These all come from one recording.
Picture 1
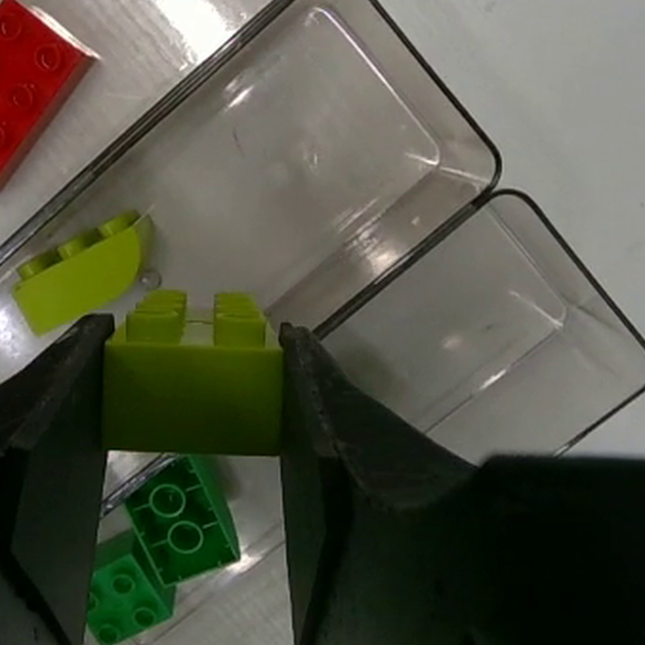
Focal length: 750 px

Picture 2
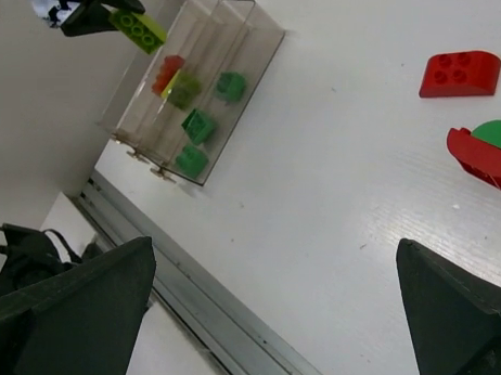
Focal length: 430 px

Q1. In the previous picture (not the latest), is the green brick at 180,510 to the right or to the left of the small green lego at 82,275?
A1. right

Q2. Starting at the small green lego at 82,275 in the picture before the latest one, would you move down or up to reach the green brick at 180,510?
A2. down

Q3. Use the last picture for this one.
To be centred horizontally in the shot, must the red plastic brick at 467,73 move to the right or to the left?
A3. left

